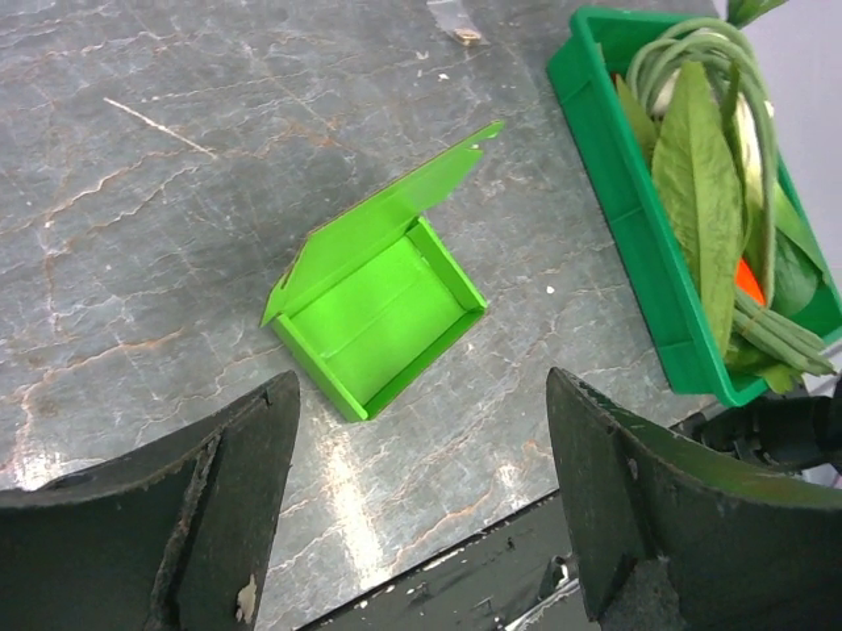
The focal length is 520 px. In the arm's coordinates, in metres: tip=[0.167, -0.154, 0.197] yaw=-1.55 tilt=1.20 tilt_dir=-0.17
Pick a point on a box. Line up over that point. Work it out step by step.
Box: at (372, 299)
Going straight down, the gripper lands at: (283, 428)
Error right in the picture ≈ 0.054 m
Error up in the picture ≈ 0.090 m
Picture right, in the arm's axes = (cos(yaw), sin(yaw)) = (cos(-1.55), sin(-1.55)) = (0.021, -1.000)
Picture up, in the arm's axes = (-sin(yaw), cos(yaw)) = (1.000, 0.021)
Move = error right × picture right + error up × picture up = 0.054 × (0.021, -1.000) + 0.090 × (1.000, 0.021) = (0.091, -0.052) m
Target = tip + move = (0.167, -0.154) + (0.091, -0.052) = (0.258, -0.206) m
Length of the move = √(0.091² + (-0.052)²) = 0.105 m
Already lined up (within 0.02 m)? 0.105 ≥ 0.02, so no
